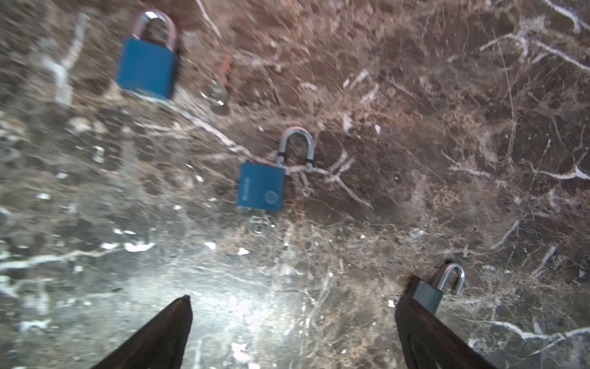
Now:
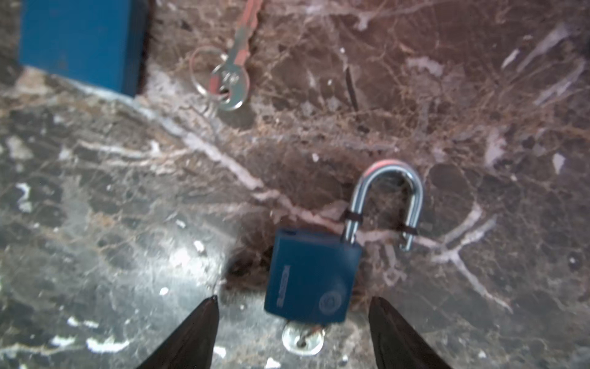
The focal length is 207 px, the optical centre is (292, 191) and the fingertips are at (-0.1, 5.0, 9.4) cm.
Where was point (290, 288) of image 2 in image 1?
[250, 190]
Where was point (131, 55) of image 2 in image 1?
[169, 78]
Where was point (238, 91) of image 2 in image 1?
[221, 97]
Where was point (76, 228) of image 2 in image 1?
[127, 171]
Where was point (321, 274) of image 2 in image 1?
[265, 181]
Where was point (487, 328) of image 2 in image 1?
[362, 219]
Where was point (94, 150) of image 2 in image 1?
[143, 127]
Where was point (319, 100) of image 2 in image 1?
[261, 101]
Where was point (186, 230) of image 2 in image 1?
[192, 169]
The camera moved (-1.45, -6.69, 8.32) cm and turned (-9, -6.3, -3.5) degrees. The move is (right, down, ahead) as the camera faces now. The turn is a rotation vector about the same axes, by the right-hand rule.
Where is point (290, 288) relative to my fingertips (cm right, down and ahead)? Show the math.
Same point in image 1: (250, 190)
Lens distortion: small
Corrected for the turn = (250, 190) rotated by (9, 6.3, 3.5) degrees = (274, 156)
Shift in y = 156 − 288 = -132 px
Pixels from centre = 156 − 191 = -35 px
Depth = (focal length × move down − pixels from centre × move ahead) / shift = (207 × (-6.69) − (-35) × 8.32) / (-132) = (-1384.83 − (-291.2)) / (-132) = -1093.63 / (-132) = 8.3 cm
Right of the camera ≈ -0.1 cm
Down from the camera ≈ 3.6 cm
Offset = (right, down, depth) − fingertips = (-0.1, 3.6, 8.3) − (-0.1, 5.0, 9.4) = (0.0, -1.4, -1.1) cm
Between the fingers? maybe
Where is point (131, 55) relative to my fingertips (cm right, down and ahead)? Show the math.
Same point in image 1: (169, 78)
Lens distortion: small
Corrected for the turn = (169, 78) rotated by (9, 6.3, 3.5) degrees = (195, 33)
Shift in x = 195 − 131 = 64 px
Pixels from centre = 195 − 292 = -97 px
Depth = (focal length × move right − pixels from centre × move ahead) / shift = (207 × (-1.45) − (-97) × 8.32) / 64 = (-300.15 − (-807.04)) / 64 = 506.89 / 64 = 7.9 cm
Right of the camera ≈ -6.2 cm
Down from the camera ≈ -4.9 cm
Offset = (right, down, depth) − fingertips = (-6.2, -4.9, 7.9) − (-0.1, 5.0, 9.4) = (-6.1, -9.9, -1.5) cm
Between the fingers? no
